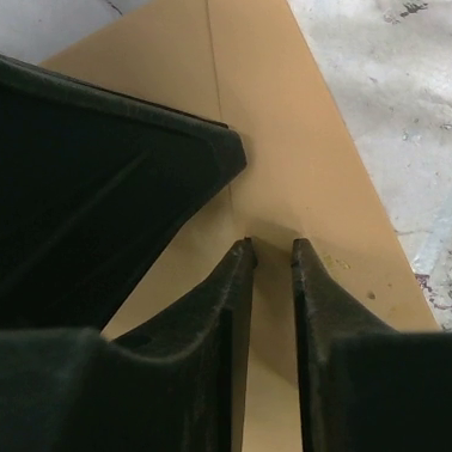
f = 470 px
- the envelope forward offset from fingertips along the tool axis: 4.2 cm.
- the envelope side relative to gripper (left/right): Left.
